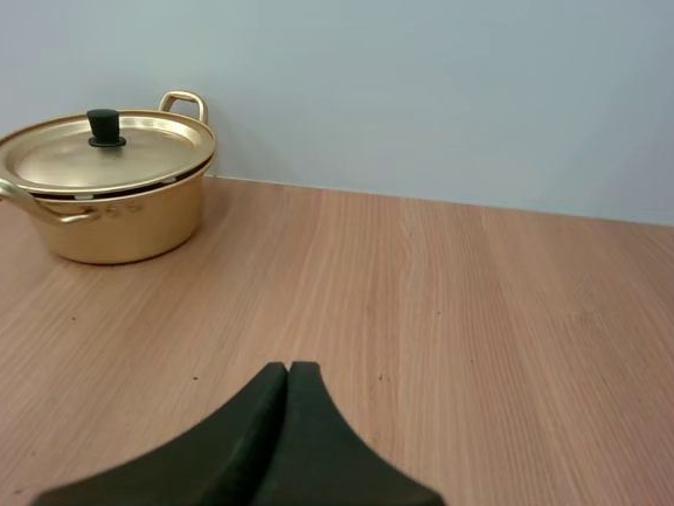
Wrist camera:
* **the spot at pixel (x=548, y=196) depth:** 46.8 cm.
* **nearest to cam (the spot at pixel (x=147, y=167)|the spot at pixel (x=50, y=69)):** The spot at pixel (x=147, y=167).
* **3D distance between the spot at pixel (x=541, y=91) and the spot at pixel (x=147, y=167):** 34.6 cm.
* **Euclidean distance the spot at pixel (x=548, y=196) to the spot at pixel (x=50, y=69):** 52.3 cm.
* **the spot at pixel (x=391, y=174) camera distance:** 47.5 cm.
* **3D distance between the spot at pixel (x=609, y=230) and the spot at pixel (x=391, y=174):** 22.8 cm.
* **camera-to-spot at pixel (x=541, y=91) distance:** 41.1 cm.
